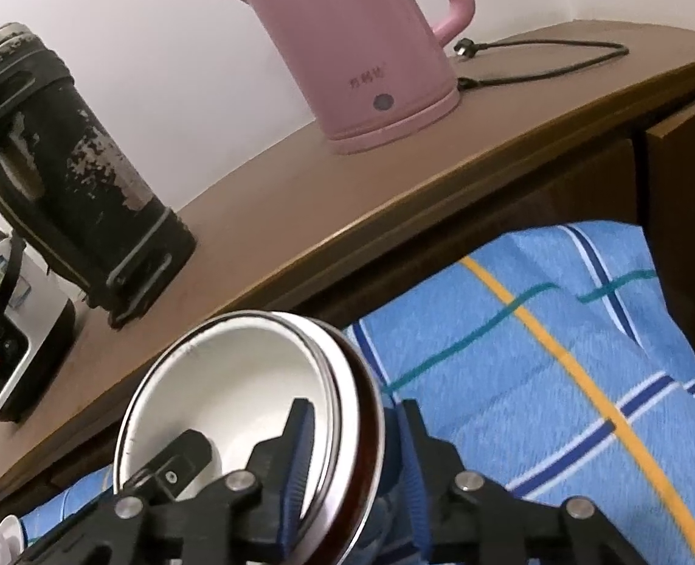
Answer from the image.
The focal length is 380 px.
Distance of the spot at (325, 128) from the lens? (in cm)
About 33.7 cm.
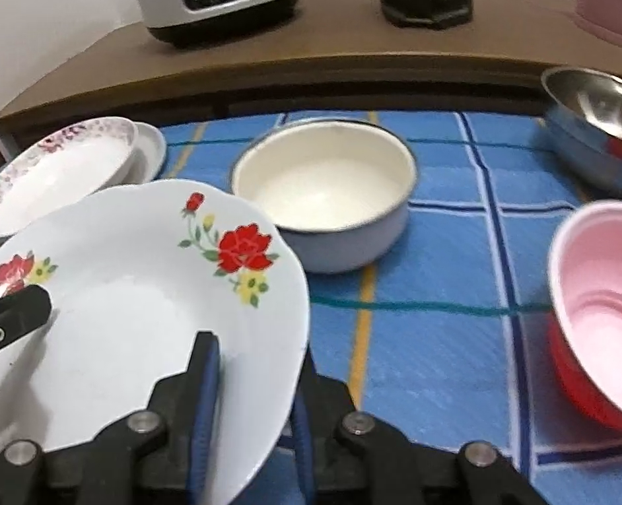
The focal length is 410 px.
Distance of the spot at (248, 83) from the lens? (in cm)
About 36.9 cm.
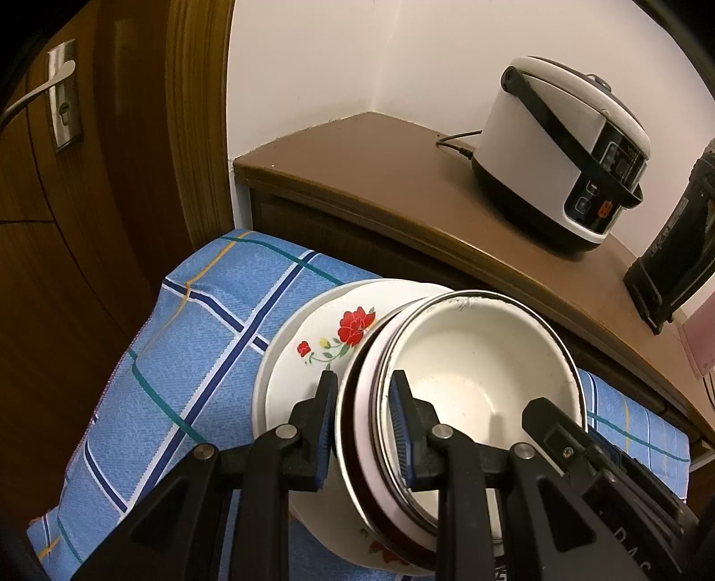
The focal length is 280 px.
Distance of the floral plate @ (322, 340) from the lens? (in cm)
About 15.4 cm.
